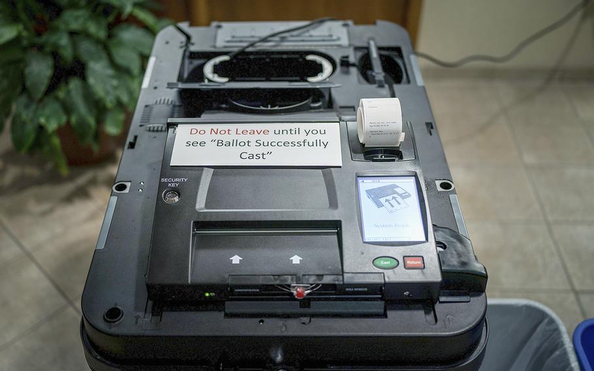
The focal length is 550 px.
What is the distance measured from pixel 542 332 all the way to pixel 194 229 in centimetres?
69

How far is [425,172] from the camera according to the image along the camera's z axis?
0.78 m

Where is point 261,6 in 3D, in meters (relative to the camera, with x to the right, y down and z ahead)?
(-0.13, -0.66, 2.00)

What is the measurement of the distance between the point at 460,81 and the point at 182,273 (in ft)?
6.50

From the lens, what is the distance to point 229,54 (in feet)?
3.19

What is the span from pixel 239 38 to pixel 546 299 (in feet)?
3.78

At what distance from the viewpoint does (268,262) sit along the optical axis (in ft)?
2.09

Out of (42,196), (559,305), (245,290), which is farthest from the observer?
(42,196)

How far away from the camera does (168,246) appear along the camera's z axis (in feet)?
2.09

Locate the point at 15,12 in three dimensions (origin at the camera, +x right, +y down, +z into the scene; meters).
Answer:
(-0.86, -0.53, 1.66)

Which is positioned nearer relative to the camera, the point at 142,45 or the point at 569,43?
the point at 142,45

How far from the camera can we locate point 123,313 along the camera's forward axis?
62 cm

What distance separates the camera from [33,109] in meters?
1.63

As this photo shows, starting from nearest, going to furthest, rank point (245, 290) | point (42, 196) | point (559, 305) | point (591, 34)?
point (245, 290), point (559, 305), point (42, 196), point (591, 34)

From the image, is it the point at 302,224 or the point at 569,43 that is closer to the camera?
the point at 302,224

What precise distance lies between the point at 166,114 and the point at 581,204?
1521mm

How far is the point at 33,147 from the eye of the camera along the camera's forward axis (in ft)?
5.64

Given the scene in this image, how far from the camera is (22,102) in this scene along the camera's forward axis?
1.63 meters

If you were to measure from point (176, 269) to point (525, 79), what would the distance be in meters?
2.13

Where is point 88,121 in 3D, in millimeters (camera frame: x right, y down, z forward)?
(-622, -192, 1628)

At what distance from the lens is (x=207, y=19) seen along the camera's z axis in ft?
6.66

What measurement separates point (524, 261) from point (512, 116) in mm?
732

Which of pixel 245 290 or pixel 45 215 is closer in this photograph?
pixel 245 290
